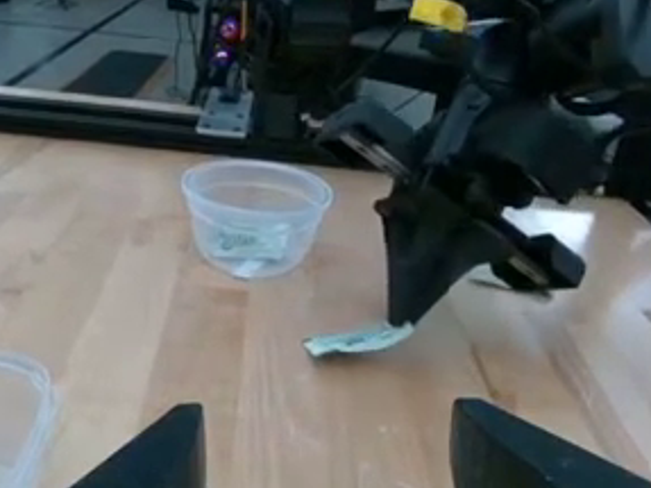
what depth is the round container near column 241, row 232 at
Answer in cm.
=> 50.0 centimetres
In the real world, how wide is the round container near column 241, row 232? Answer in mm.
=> 88 millimetres
